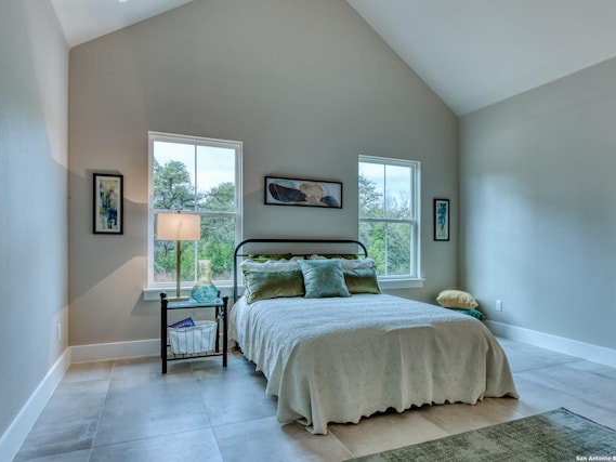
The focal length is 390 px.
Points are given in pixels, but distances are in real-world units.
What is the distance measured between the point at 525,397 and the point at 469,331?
2.24 ft

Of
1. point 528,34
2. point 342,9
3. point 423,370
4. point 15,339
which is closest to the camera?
point 15,339

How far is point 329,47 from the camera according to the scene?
4.75 m

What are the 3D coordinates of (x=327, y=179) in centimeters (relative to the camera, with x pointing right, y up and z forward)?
(24, 62, 471)

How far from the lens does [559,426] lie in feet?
7.89

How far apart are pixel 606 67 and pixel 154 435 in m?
4.86

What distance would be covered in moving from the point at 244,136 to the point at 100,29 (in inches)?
63.2

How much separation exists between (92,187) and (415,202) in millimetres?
3825

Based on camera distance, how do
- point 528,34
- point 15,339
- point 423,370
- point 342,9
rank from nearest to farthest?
point 15,339
point 423,370
point 528,34
point 342,9

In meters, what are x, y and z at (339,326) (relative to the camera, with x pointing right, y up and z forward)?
(0.21, -0.64, 2.64)

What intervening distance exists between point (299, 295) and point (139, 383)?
60.3 inches

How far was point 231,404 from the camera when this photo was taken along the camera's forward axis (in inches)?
110

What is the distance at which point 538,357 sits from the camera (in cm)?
387

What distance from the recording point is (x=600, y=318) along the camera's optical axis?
3705 mm

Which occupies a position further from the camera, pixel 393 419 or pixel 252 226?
pixel 252 226

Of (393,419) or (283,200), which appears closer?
(393,419)

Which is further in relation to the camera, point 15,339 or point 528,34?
point 528,34

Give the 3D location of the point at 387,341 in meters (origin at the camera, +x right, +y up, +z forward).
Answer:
(0.53, -0.74, 2.62)

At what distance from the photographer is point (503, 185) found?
15.7ft

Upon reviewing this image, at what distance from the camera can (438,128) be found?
213 inches

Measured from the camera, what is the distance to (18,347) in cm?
231

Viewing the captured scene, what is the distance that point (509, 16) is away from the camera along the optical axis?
3.80m

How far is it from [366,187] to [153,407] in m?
3.41
